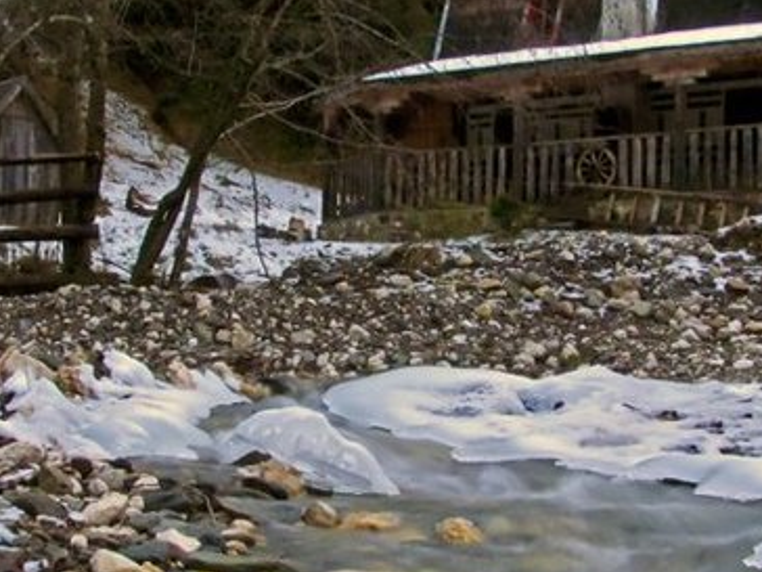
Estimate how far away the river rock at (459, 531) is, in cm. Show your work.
Edge pixels: (435, 532), (483, 532)
Physical size ≈ 21.1 cm
Apparent size = 483 − 435 = 48 px
Focal length ≈ 1310 px
Depth = focal length × physical size / apparent size = 1310 × 21.1 / 48 = 575.9 cm
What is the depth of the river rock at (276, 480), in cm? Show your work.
Edge pixels: (241, 466), (304, 494)
Physical size ≈ 32.9 cm
Apparent size = √((304 − 241)² + (494 − 466)²) = 69 px
Depth = focal length × physical size / apparent size = 1310 × 32.9 / 69 = 624.6 cm
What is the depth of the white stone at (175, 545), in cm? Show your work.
Edge pixels: (155, 534), (198, 552)
Physical size ≈ 18.0 cm
Apparent size = √((198 − 155)² + (552 − 534)²) = 47 px
Depth = focal length × physical size / apparent size = 1310 × 18.0 / 47 = 501.7 cm
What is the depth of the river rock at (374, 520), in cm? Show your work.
Edge pixels: (340, 521), (402, 523)
Physical size ≈ 27.4 cm
Apparent size = √((402 − 340)² + (523 − 521)²) = 62 px
Depth = focal length × physical size / apparent size = 1310 × 27.4 / 62 = 578.9 cm
